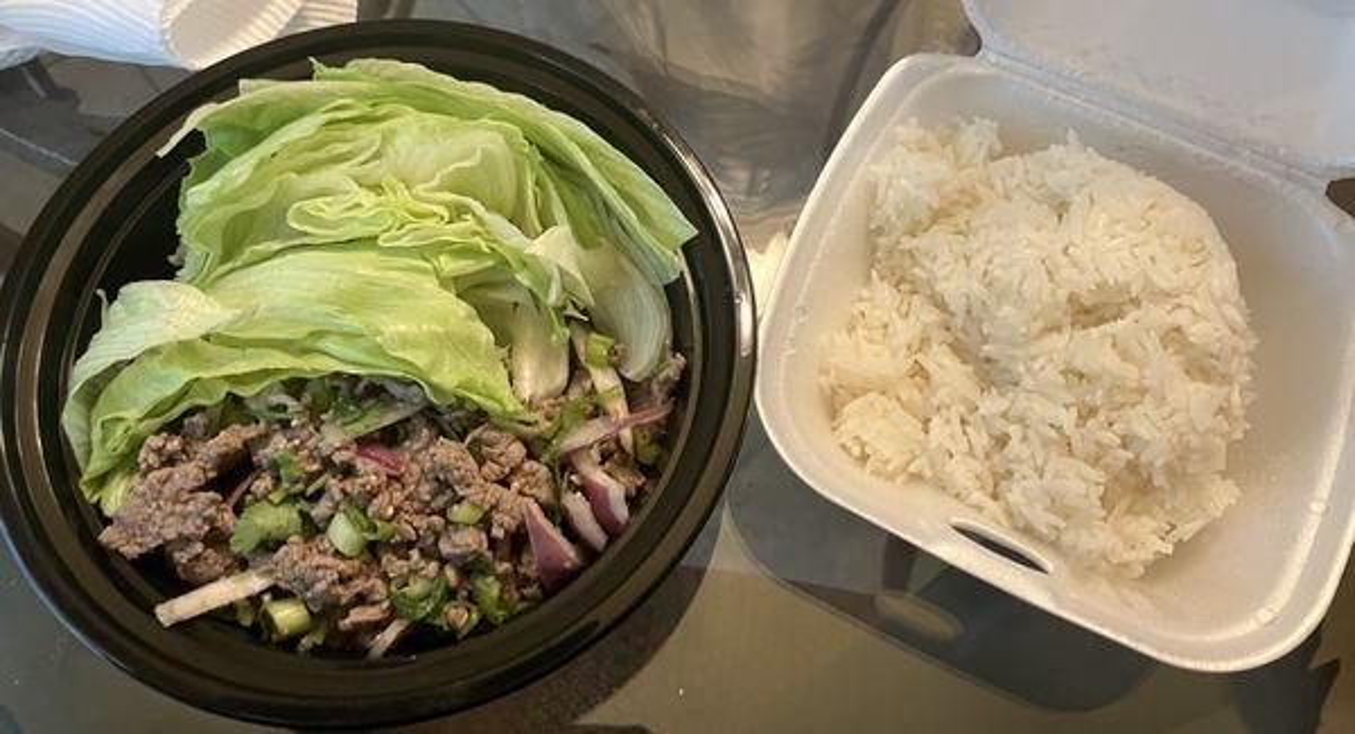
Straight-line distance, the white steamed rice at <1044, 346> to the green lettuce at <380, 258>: 18 centimeters.
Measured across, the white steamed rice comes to 11 centimeters.
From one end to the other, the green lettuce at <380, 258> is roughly 16 centimeters.
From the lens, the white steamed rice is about 51 centimeters away.
